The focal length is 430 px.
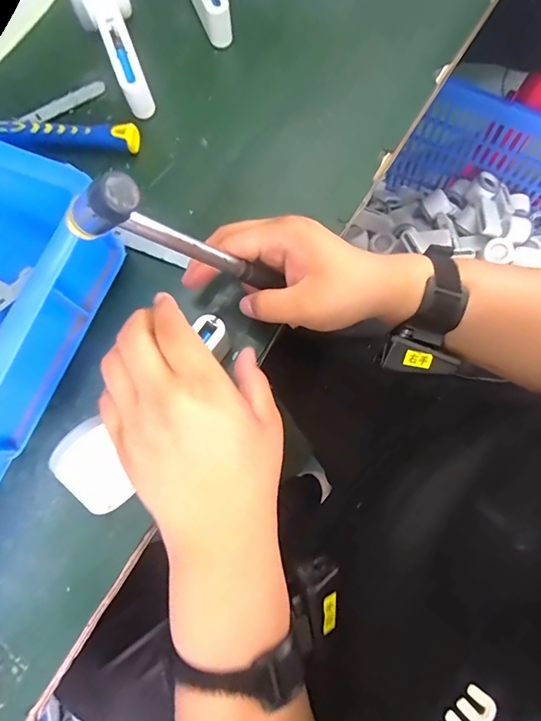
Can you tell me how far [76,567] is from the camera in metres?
0.337

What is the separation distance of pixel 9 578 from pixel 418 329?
0.384 meters

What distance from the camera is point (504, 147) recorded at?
2.891 ft

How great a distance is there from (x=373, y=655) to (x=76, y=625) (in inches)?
8.89

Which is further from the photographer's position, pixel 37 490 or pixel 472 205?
pixel 472 205

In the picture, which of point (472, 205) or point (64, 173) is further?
point (472, 205)

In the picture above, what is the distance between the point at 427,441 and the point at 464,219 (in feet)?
2.413

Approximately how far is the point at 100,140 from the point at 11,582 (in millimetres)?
394

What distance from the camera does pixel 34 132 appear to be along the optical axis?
0.420m

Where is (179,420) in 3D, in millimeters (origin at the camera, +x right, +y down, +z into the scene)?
(-50, 34, 239)

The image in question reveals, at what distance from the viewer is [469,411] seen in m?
0.360

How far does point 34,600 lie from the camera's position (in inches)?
13.12

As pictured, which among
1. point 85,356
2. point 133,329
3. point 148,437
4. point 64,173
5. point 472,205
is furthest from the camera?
point 472,205

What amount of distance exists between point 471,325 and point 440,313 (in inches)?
1.27

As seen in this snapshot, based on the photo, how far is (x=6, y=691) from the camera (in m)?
0.319

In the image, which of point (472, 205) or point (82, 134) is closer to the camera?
point (82, 134)

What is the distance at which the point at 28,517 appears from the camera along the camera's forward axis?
1.145 ft

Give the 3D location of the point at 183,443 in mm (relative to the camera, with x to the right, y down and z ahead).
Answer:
(-48, 47, 237)

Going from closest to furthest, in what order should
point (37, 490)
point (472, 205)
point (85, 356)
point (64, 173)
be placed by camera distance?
point (64, 173) → point (37, 490) → point (85, 356) → point (472, 205)

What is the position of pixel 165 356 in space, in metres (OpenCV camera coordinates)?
(-0.061, -0.001, 0.252)

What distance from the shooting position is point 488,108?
822 millimetres

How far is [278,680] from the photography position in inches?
9.15

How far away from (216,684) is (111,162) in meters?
0.434
